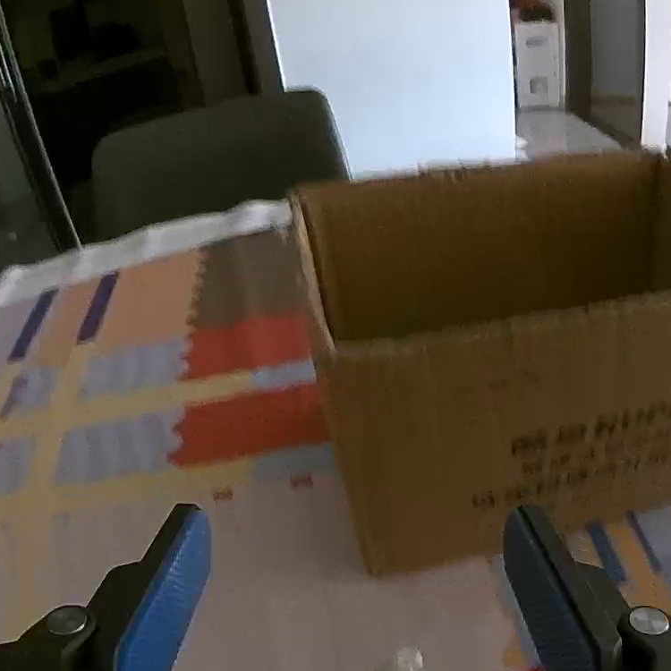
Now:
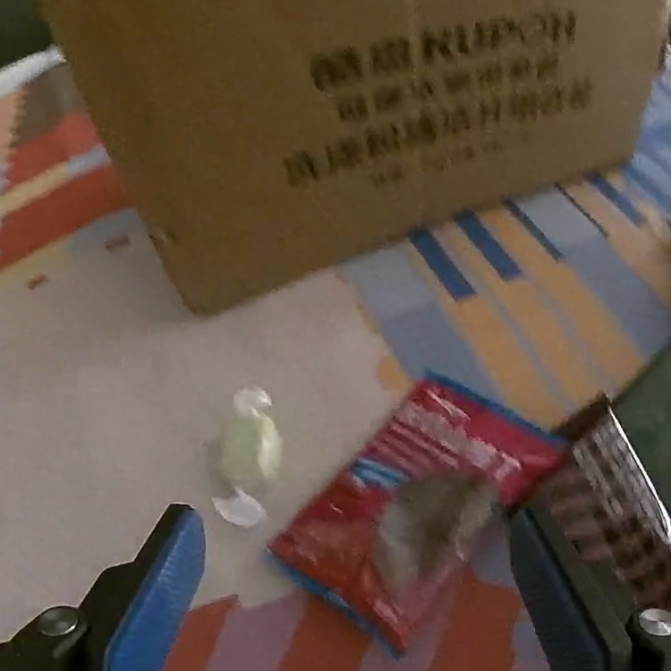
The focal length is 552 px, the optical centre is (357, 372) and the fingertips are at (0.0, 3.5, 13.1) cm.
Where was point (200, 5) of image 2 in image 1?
[443, 403]
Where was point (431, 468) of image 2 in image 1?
out of view
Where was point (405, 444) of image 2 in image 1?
out of view
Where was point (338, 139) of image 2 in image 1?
[516, 485]
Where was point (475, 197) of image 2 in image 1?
[606, 513]
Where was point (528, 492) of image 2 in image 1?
out of view
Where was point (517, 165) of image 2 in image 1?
[643, 491]
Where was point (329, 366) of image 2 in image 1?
[470, 639]
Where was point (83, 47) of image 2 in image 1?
[348, 412]
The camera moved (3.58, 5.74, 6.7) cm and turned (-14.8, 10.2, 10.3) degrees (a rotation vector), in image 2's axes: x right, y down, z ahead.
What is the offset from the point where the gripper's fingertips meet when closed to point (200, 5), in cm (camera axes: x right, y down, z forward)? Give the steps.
Same point in image 1: (443, 403)
Lens distortion: too large to triangulate
Estimated depth ~ 11.9 cm
Right of the camera ~ -4.2 cm
Down from the camera ~ -9.8 cm
From the fingertips = (right, down, depth) - fingertips = (-4.2, -9.8, 11.9) - (0.0, 3.5, 13.1) = (-4.2, -13.3, -1.2) cm
Between the fingers? no
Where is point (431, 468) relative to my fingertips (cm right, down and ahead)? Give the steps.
Same point in image 1: out of view, so can't triangulate
Estimated depth ~ 15.9 cm
Right of the camera = (x - centre x) * depth / focal length = (431 - 357) * 15.9 / 552 = 2.1 cm
Down from the camera = (y - centre y) * depth / focal length = (468 - 372) * 15.9 / 552 = 2.8 cm
From the fingertips = (right, down, depth) - fingertips = (2.1, 2.8, 15.9) - (0.0, 3.5, 13.1) = (2.1, -0.7, 2.8) cm
Between the fingers? no
